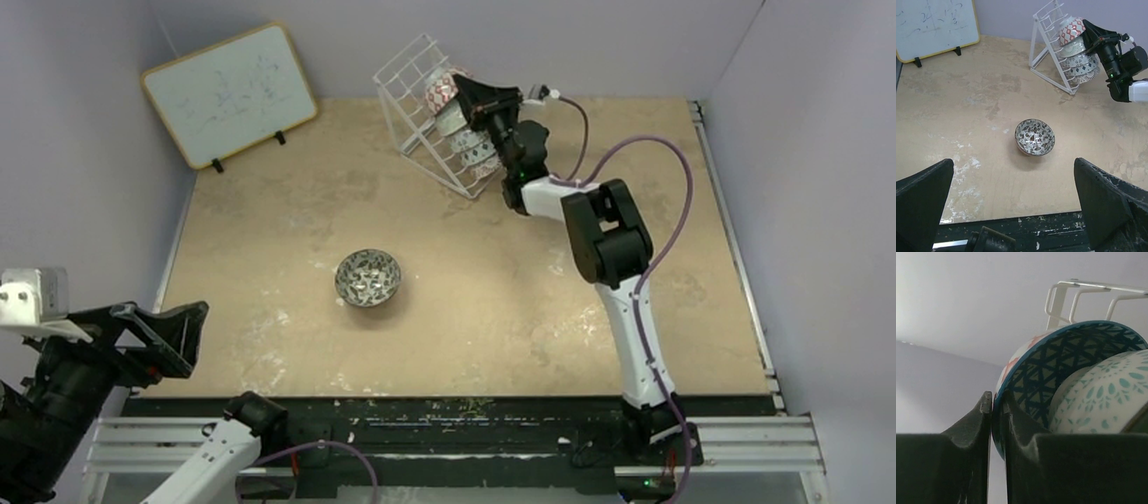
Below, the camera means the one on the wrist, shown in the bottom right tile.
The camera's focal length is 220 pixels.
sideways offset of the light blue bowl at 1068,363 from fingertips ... 0.058 m to the right
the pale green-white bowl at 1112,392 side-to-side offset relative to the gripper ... 0.056 m to the right
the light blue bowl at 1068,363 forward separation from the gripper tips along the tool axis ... 0.037 m
